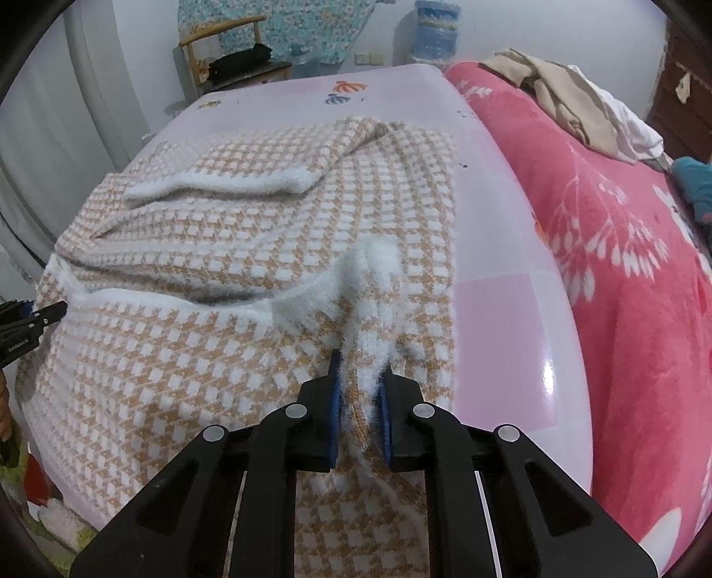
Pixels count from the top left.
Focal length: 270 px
Input: Taking 7 cm as the threshold, is the spot at 332,348 beyond it from the camera?
Output: yes
Input: Which one is more in the foreground, the spot at 156,376 or the spot at 260,96?
Output: the spot at 156,376
Input: How much distance separates the camera from the spot at 514,83, in centimeters?
Output: about 32.4 cm
Input: distance camera the spot at 308,78
Answer in centimeters.
Output: about 44.1 cm
